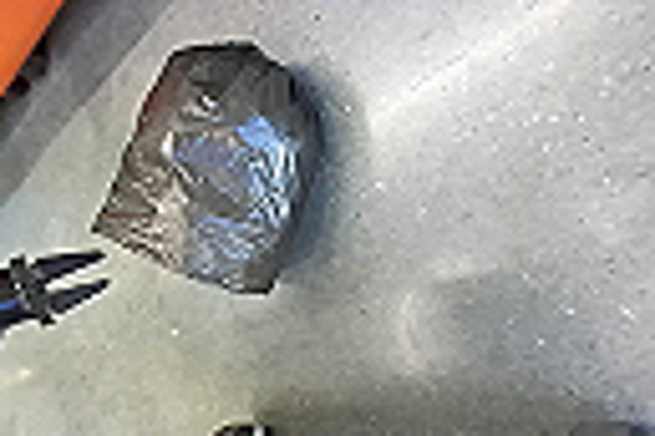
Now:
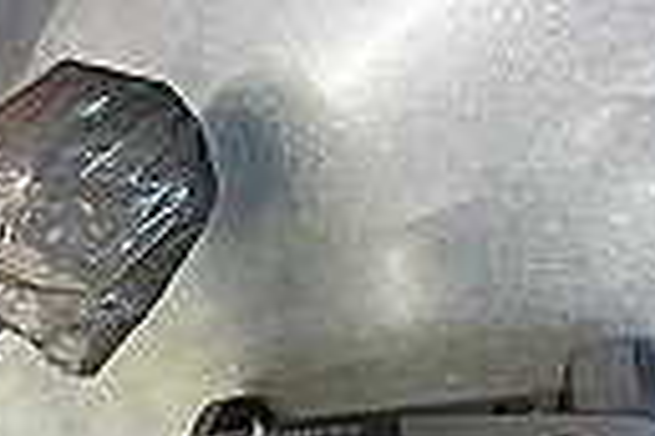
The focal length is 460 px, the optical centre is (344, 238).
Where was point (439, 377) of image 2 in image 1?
[445, 434]
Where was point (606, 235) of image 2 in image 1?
[616, 325]
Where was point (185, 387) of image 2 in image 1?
[198, 407]
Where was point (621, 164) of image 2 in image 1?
[635, 264]
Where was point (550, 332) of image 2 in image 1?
[556, 407]
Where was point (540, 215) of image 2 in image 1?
[557, 297]
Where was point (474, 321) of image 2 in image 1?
[485, 386]
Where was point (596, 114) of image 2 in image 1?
[616, 215]
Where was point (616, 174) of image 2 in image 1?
[630, 272]
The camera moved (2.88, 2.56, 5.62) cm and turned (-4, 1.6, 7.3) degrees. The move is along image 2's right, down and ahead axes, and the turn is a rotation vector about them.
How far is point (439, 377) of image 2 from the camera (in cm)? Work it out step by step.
Same point in image 1: (445, 434)
Lens distortion: small
Corrected for the turn = (445, 434) rotated by (4, -1.6, -7.3) degrees = (451, 383)
Shift in x = 451 - 439 = 12 px
Pixels from centre = 451 - 344 = 107 px
Depth = (focal length * move right - pixels from centre * move ahead) / shift = (460 * 2.88 - 107 * 5.62) / 12 = (1324.8 - 601.34) / 12 = 723.46 / 12 = 60.3 cm
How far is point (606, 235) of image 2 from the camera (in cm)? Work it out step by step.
Same point in image 1: (616, 325)
Lens distortion: small
Corrected for the turn = (616, 325) rotated by (4, -1.6, -7.3) degrees = (603, 258)
Shift in y = 258 - 235 = 23 px
Pixels from centre = 258 - 238 = 20 px
Depth = (focal length * move down - pixels from centre * move ahead) / shift = (460 * 2.56 - 20 * 5.62) / 23 = (1177.6 - 112.4) / 23 = 1065.2 / 23 = 46.3 cm
